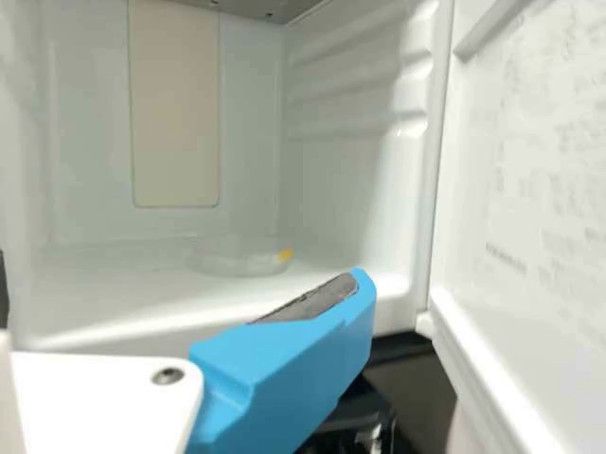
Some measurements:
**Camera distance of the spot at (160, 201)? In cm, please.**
50.7 cm

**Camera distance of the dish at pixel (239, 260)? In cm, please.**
36.7 cm

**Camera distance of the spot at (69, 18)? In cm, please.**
44.8 cm

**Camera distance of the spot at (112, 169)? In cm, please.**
48.3 cm

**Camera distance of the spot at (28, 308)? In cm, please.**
23.6 cm

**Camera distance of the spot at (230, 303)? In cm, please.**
29.6 cm

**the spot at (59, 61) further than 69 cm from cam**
nope

